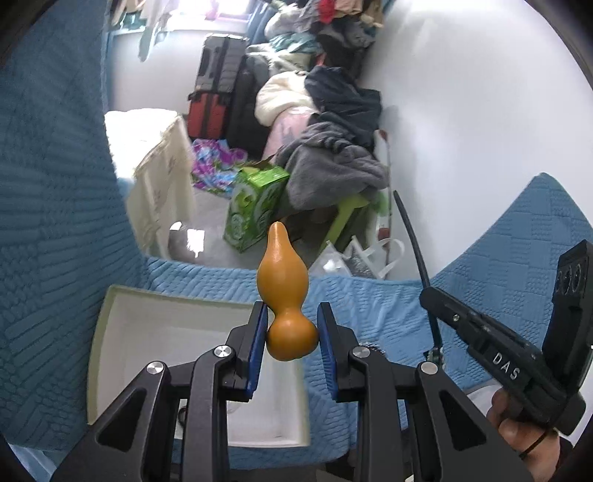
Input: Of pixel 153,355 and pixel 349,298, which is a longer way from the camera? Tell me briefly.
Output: Pixel 349,298, I'd say.
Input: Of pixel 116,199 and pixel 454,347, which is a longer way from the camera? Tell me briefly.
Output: Pixel 454,347, I'd say.
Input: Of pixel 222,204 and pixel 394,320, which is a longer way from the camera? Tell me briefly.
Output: Pixel 222,204, I'd say.
